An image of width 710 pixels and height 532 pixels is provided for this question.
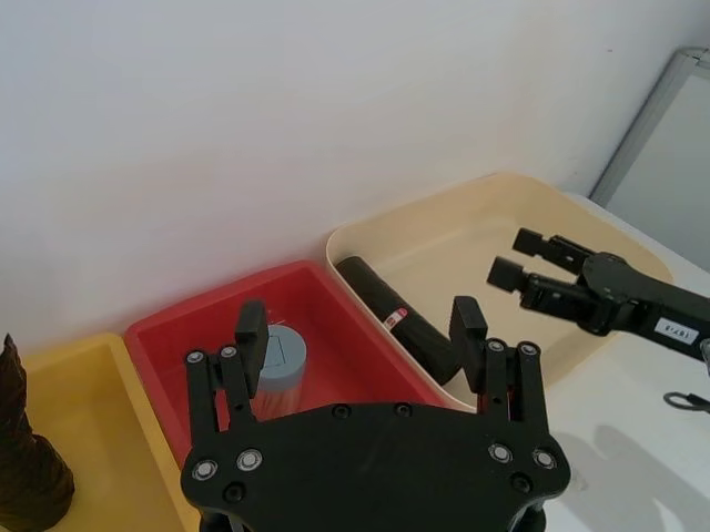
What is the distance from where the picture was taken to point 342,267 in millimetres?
481

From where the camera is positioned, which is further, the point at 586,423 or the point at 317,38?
the point at 586,423

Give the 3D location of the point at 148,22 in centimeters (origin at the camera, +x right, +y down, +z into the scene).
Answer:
(-11.8, -14.0, 24.7)

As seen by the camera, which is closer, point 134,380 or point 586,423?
point 134,380

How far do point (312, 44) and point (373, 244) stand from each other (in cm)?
25.1

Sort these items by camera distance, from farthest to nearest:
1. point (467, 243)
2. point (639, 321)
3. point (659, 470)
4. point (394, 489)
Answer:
point (467, 243)
point (659, 470)
point (639, 321)
point (394, 489)

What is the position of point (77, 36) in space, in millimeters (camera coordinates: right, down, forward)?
(-149, -125, 232)

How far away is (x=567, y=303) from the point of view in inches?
10.29

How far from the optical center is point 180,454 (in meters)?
0.29

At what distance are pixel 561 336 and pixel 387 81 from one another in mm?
344

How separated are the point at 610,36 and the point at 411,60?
1.113 feet

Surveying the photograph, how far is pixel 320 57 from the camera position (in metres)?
0.33

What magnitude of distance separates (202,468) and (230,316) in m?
0.32

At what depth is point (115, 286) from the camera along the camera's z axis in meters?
0.35

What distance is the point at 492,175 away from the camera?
59.2 cm

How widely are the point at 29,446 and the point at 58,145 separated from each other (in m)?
0.18

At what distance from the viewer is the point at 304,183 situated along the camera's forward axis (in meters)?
0.40

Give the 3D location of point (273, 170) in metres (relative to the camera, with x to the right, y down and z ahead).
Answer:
(-0.068, -0.083, 0.370)

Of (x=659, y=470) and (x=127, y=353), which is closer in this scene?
(x=127, y=353)

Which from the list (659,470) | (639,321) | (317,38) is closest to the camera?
(639,321)

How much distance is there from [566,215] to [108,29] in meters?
0.54

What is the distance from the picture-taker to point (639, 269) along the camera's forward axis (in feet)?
1.70

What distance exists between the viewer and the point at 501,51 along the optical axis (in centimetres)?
44.3
